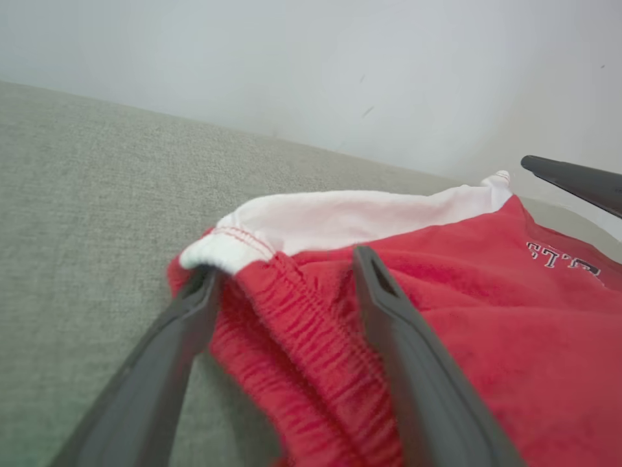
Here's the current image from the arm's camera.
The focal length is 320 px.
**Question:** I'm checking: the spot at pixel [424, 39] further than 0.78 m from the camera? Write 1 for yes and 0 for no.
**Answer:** 0

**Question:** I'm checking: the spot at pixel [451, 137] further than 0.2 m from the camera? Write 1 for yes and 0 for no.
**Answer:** 1

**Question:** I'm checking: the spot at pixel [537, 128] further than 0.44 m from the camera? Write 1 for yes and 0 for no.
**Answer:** 1

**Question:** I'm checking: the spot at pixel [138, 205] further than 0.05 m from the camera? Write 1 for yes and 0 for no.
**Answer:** 1

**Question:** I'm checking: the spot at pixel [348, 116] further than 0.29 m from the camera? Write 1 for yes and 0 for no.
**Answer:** 1

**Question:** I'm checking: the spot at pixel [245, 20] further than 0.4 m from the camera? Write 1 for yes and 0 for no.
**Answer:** 0

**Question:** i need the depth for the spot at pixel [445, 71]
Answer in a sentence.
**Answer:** The camera is separated from the spot at pixel [445, 71] by 0.448 m.

